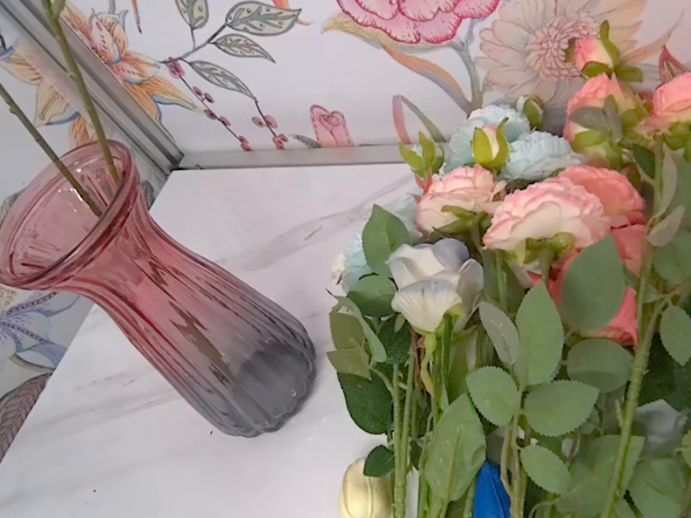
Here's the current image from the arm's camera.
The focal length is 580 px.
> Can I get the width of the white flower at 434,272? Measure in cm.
roughly 5.5 centimeters
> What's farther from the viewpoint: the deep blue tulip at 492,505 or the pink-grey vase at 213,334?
The pink-grey vase is further.
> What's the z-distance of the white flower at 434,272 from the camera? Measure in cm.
The camera is 36.5 centimeters from the white flower at 434,272.
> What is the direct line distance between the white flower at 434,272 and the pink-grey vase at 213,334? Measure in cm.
Close to 15.5 centimeters.
